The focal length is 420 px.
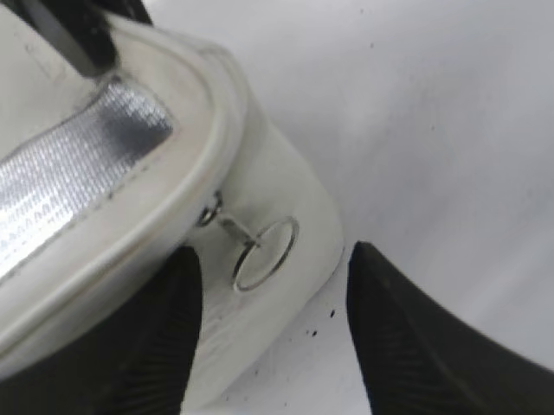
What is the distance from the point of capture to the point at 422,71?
23.4 centimetres

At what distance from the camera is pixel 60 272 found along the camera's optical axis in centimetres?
9.6

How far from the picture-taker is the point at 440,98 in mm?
224

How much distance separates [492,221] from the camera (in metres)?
0.191

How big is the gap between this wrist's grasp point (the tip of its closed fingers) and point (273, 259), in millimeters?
30

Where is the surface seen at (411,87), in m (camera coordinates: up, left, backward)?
(0.057, -0.072, -0.233)

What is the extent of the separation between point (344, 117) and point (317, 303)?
105 millimetres

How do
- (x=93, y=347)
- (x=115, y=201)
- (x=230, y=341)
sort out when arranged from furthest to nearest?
(x=230, y=341), (x=115, y=201), (x=93, y=347)

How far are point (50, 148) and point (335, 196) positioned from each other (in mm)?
140

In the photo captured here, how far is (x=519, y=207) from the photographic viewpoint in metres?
0.190

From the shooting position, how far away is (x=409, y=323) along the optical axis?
79 millimetres

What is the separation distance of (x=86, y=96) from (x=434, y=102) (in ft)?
0.559

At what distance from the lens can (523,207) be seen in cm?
18.9

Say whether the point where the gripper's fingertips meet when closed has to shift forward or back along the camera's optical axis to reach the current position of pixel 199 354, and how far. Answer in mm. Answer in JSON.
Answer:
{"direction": "forward", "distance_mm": 31}

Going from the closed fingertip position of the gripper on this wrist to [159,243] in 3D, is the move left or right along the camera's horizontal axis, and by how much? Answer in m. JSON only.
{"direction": "left", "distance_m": 0.026}

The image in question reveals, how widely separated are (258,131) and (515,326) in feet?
0.441

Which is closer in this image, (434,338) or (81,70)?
(434,338)

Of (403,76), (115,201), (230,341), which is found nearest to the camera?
(115,201)

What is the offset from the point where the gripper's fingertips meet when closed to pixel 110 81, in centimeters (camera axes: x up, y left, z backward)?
(5.8, 4.9, -0.5)

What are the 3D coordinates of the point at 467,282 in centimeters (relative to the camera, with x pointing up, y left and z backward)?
(-3.9, -8.1, -18.5)

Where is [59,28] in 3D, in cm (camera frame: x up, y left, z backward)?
(4.3, 5.8, -11.2)

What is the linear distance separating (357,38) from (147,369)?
0.232 m

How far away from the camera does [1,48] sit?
6.01 inches

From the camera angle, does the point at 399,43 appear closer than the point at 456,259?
No

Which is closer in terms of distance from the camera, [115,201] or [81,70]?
[115,201]

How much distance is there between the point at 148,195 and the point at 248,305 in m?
0.075

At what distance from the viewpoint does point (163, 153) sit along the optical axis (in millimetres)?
101
